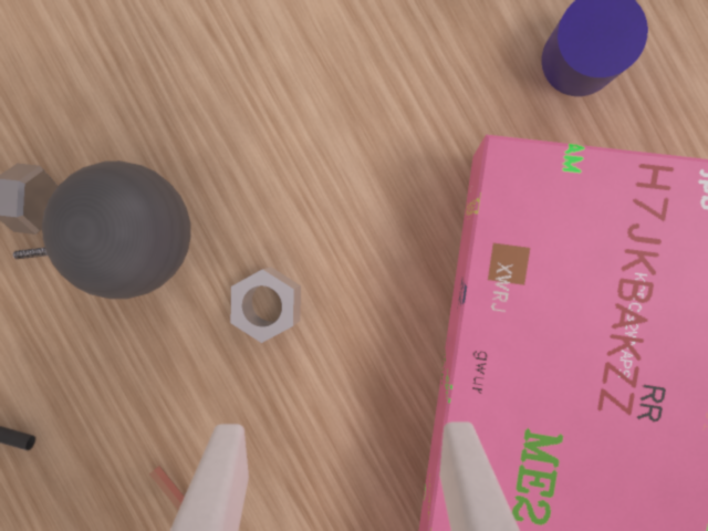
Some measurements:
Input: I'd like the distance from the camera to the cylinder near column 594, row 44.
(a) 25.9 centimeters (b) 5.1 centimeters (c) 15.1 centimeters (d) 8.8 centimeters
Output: c
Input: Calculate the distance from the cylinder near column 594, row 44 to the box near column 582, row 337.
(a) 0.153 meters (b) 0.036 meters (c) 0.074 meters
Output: c
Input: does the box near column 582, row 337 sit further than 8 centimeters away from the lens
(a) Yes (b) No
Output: a
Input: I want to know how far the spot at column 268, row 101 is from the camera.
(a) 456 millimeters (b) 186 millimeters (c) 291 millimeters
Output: b
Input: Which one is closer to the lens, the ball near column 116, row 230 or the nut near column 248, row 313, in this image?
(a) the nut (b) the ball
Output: b
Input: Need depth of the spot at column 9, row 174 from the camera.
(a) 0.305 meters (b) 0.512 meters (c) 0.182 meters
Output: c
